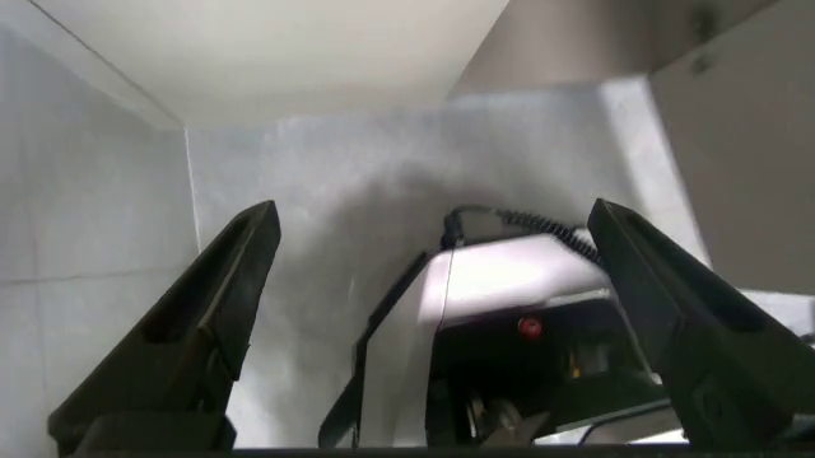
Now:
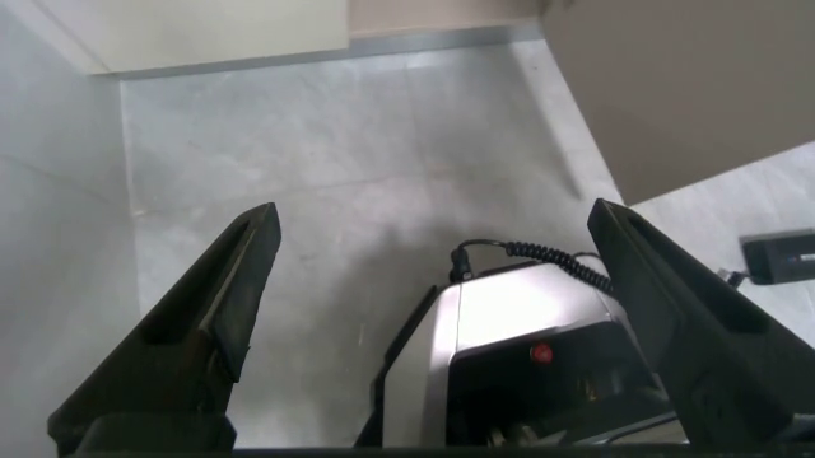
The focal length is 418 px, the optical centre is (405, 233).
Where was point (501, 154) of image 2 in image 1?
[581, 213]
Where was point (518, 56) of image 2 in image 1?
[605, 102]
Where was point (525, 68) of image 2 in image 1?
[611, 115]
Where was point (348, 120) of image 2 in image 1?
[425, 174]
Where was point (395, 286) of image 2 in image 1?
hidden
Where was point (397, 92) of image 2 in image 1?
[478, 143]
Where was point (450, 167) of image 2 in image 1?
hidden
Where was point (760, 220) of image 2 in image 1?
out of view
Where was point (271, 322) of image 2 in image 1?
hidden
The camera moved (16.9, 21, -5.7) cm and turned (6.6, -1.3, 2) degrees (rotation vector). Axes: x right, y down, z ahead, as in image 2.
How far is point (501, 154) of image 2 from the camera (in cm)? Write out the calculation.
In image 1: (581, 213)
Lens distortion: small
With the camera's turn undone = (581, 213) rotated by (-6.6, 1.3, -2) degrees = (592, 255)
Shift in y = 255 − 154 = 101 px
Pixels from centre = 255 − 233 = 22 px
Depth = (focal length × move down − pixels from centre × move ahead) ÷ shift = (418 × 21 − 22 × (-5.7)) ÷ 101 = (8778 − (-125.4)) ÷ 101 = 8903.4 ÷ 101 = 88.2 cm
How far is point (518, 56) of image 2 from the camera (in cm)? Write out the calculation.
In image 1: (605, 102)
Lens distortion: small
With the camera's turn undone = (605, 102) rotated by (-6.6, 1.3, -2) degrees = (607, 145)
Shift in x = 607 − 518 = 89 px
Pixels from centre = 607 − 405 = 202 px
Depth = (focal length × move right − pixels from centre × move ahead) ÷ shift = (418 × 16.9 − 202 × (-5.7)) ÷ 89 = (7064.2 − (-1151.4)) ÷ 89 = 8215.6 ÷ 89 = 92.3 cm
